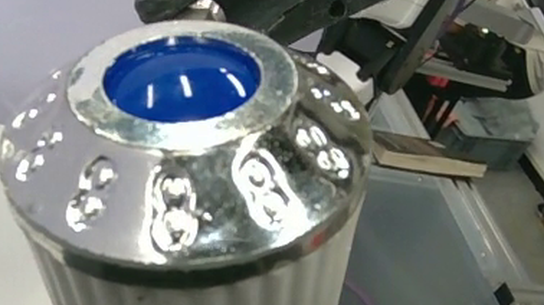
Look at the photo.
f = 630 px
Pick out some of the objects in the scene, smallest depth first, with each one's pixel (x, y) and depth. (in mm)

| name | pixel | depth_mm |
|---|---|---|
| blue plastic part | [167, 79] | 76 |
| book | [418, 154] | 1077 |
| gray plastic box | [492, 133] | 2684 |

